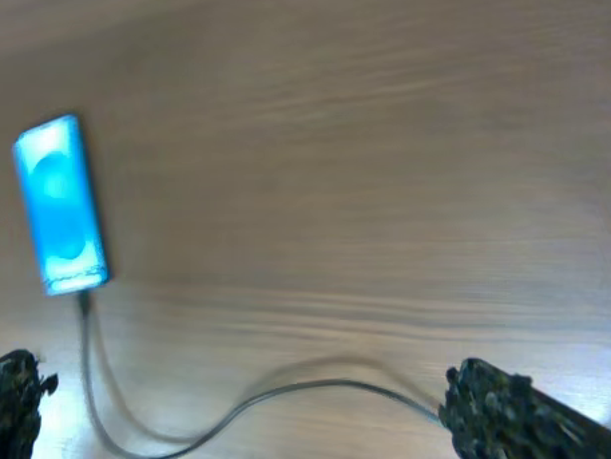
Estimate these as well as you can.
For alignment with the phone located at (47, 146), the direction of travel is left.
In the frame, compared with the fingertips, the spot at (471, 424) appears lower.
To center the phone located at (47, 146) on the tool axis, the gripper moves 195 millimetres left and 39 millimetres down.
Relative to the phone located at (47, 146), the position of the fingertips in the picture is lower.
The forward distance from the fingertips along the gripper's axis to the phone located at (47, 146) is 329 millimetres.
